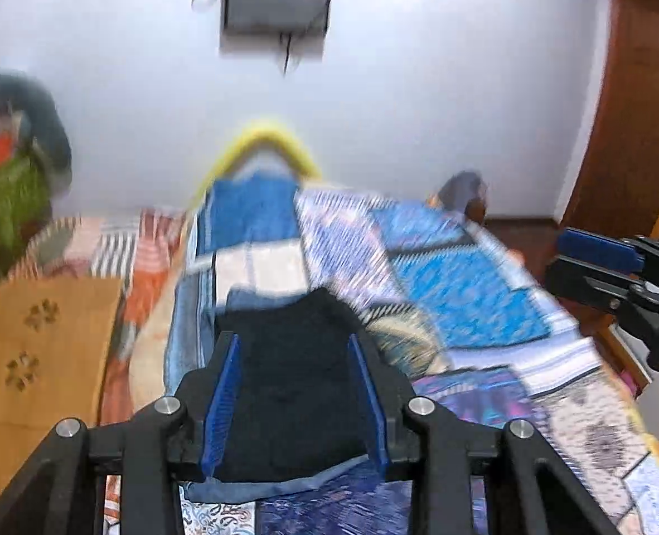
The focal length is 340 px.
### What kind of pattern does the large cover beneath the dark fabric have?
It has a patchwork pattern made up of variously coloured and printed pieces.

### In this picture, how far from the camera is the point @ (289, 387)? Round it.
38 cm

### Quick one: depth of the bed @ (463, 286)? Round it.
60 cm

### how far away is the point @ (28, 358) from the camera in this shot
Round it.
38 cm

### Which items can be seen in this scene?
The scene shows folded fabric on a patchwork cover, a brown box-like object with cut-out flower shapes, a yellow curved object, a wall and parts of black gripper devices.

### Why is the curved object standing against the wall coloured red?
The curved object near the wall is not red; it is yellow.

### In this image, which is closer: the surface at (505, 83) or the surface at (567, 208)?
the surface at (505, 83)

